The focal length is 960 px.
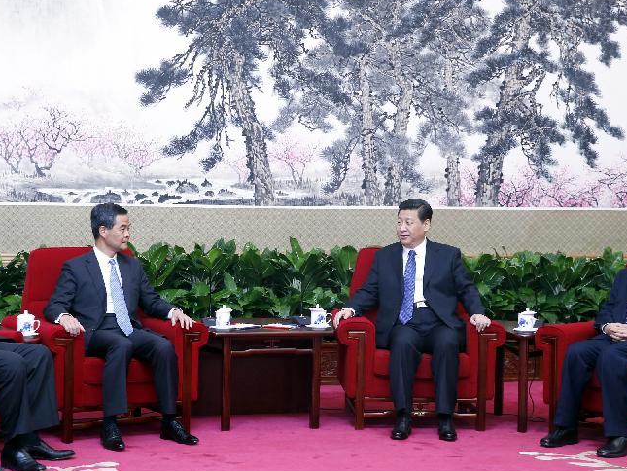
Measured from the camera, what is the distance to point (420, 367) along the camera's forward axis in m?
5.10

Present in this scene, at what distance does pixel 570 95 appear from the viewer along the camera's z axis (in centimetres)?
863

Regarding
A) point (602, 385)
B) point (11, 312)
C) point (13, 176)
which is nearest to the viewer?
point (602, 385)

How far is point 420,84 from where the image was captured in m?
8.32

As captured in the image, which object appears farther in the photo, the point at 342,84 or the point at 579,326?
the point at 342,84

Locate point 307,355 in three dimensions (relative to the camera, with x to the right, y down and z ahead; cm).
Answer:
(-3, 69, 555)

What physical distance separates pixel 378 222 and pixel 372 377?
328 centimetres

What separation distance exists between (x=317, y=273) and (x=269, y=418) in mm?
1110

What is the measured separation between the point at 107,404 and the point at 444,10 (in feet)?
16.7

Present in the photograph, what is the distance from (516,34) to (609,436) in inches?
186

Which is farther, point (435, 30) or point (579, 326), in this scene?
point (435, 30)

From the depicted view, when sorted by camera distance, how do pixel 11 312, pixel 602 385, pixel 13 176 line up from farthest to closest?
pixel 13 176 → pixel 11 312 → pixel 602 385

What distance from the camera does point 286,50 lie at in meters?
8.11

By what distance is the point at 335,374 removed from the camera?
253 inches

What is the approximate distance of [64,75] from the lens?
25.1 feet

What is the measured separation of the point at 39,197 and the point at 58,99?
2.60ft

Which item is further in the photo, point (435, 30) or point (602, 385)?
point (435, 30)

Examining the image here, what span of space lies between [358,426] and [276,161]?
11.2 feet

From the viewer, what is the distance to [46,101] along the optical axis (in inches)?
299

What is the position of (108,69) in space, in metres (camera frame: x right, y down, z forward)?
(-1.66, -1.34, 7.75)

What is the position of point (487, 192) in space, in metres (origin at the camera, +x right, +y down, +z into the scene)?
(1.53, -0.38, 8.51)

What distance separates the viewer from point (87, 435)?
4972mm

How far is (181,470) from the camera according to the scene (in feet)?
14.1
